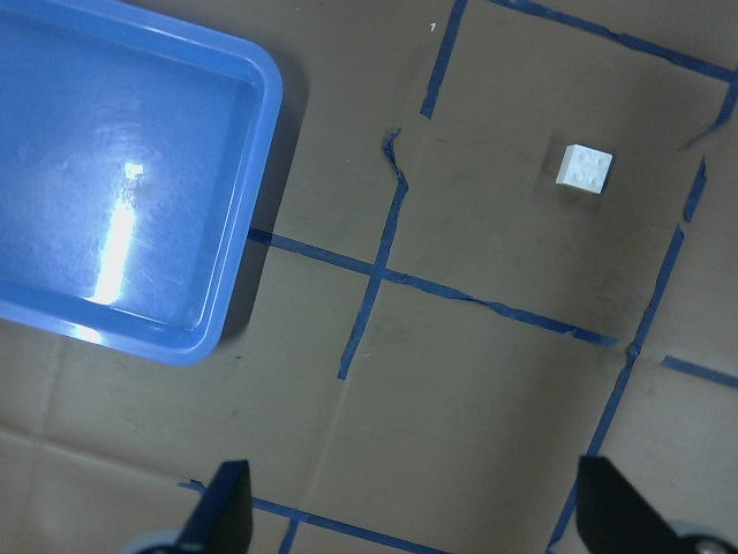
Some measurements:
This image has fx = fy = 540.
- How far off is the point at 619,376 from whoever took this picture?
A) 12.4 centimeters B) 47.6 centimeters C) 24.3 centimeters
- B) 47.6 centimeters
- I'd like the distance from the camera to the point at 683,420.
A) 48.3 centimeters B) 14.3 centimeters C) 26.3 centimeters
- A) 48.3 centimeters
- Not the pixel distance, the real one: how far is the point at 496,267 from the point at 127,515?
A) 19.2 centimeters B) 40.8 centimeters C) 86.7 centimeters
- B) 40.8 centimeters
